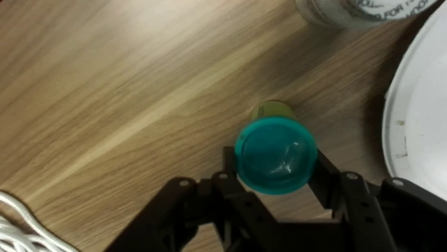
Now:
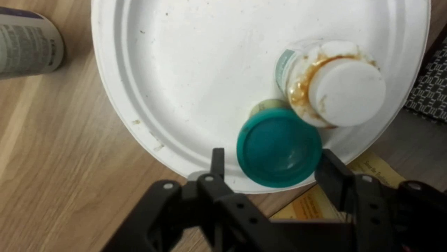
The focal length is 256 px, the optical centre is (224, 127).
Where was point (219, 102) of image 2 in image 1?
out of view
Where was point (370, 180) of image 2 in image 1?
on the gripper
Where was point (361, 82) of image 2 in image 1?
out of view
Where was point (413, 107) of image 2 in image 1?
out of view
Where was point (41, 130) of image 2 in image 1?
[259, 80]
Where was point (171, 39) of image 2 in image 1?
out of view
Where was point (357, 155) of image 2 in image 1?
out of view
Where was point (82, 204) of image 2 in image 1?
hidden
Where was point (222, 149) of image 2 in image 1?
on the gripper
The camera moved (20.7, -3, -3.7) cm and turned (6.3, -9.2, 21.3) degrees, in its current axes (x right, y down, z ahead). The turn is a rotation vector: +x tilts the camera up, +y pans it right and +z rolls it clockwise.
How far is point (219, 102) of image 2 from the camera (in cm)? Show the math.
Same point in image 1: out of view, so can't triangulate
Depth by eye: about 20.1 cm
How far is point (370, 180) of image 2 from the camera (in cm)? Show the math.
Same point in image 1: it moves with the camera, so can't triangulate
Depth by eye: about 12.1 cm
